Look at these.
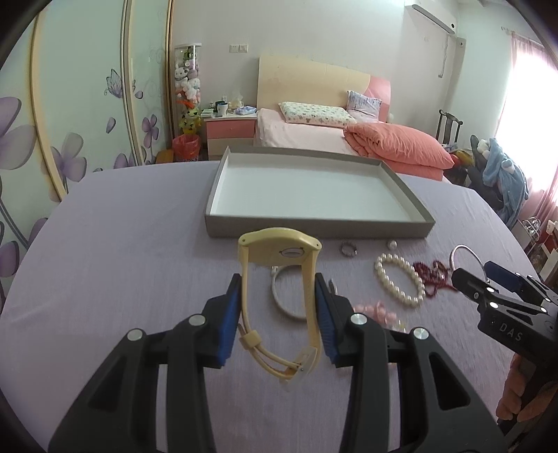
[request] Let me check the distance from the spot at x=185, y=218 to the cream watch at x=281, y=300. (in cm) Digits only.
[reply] 17.0
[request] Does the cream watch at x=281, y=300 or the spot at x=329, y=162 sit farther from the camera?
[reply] spot at x=329, y=162
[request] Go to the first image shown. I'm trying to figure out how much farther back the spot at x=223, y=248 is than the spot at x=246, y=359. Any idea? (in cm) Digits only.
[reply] 8.9
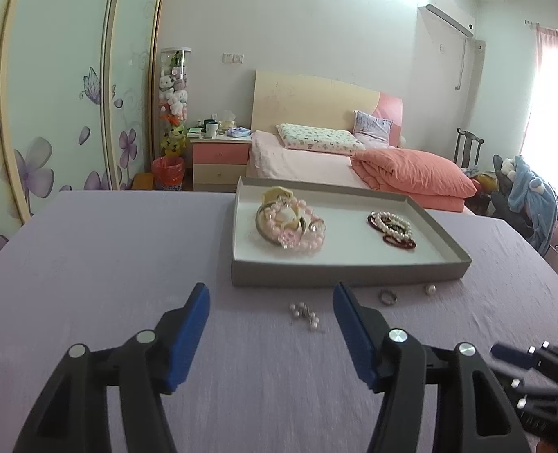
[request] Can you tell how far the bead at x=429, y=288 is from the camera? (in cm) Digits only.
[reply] 26.5
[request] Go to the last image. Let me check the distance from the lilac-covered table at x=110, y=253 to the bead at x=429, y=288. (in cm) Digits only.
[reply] 39.5
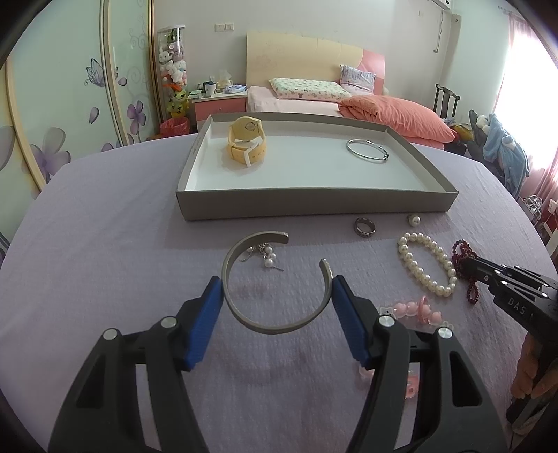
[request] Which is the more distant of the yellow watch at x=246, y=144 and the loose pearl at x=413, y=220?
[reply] yellow watch
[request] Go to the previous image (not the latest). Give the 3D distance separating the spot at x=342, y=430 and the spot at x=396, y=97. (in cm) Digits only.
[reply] 276.6
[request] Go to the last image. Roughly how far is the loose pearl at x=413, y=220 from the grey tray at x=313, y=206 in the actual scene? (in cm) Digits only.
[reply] 11.7
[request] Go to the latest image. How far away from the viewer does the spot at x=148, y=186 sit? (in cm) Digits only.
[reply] 22.3
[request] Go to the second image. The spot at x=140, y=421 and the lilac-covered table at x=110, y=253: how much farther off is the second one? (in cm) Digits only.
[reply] 21.4
